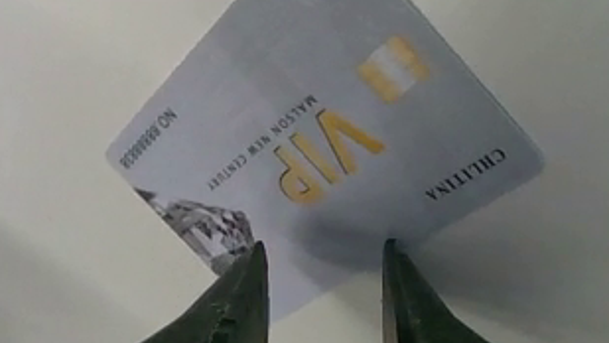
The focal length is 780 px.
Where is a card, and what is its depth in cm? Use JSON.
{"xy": [322, 129], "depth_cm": 14.1}
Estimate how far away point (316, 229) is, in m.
0.156
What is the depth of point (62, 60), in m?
0.163
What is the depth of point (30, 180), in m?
0.194
